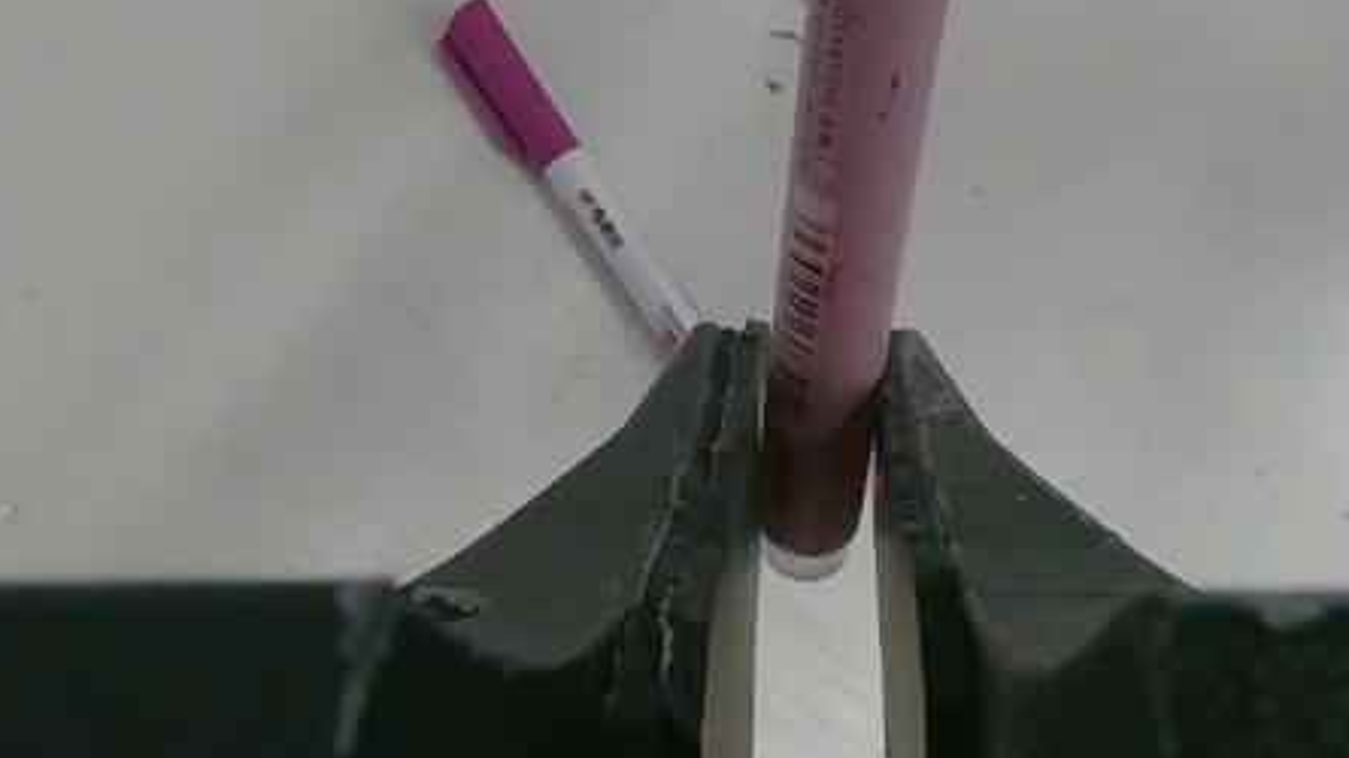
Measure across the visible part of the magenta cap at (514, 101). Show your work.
True size ≈ 3.9 cm
Endpoints: (456, 11), (552, 159)
Apparent size = √((552 − 456)² + (159 − 11)²) = 176 px
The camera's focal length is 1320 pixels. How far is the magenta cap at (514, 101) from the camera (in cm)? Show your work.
Distance from the camera = focal length × true size ÷ apparent size = 1320 × 3.9 ÷ 176 = 29.2 cm
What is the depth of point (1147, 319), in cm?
34.6
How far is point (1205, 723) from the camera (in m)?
0.03
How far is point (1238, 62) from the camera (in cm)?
39.7
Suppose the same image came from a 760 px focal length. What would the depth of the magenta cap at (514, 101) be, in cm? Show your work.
Distance from the camera = focal length × true size ÷ apparent size = 760 × 3.9 ÷ 176 = 16.8 cm
